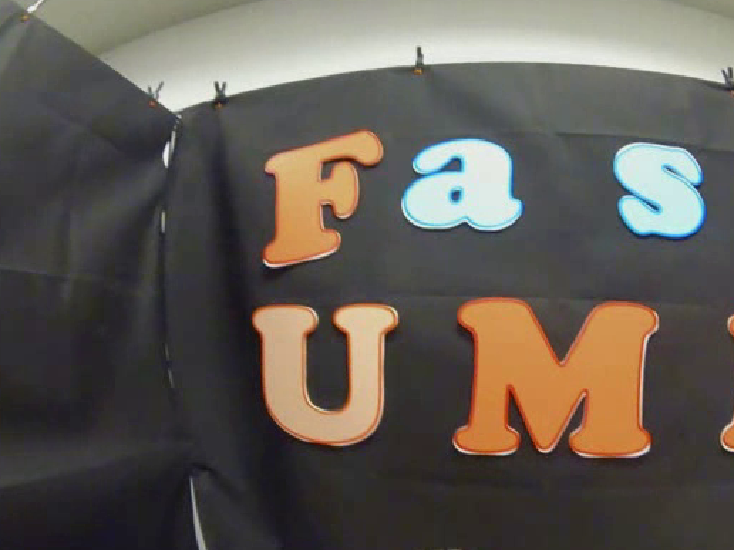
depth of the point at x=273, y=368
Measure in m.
0.876 meters
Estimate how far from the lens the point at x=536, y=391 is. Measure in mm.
708 millimeters
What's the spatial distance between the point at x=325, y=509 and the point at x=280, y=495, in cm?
12.8 centimeters
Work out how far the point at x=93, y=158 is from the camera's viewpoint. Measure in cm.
85.2 centimeters
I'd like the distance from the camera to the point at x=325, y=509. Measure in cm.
78.4 centimeters
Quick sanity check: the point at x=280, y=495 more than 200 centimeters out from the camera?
no
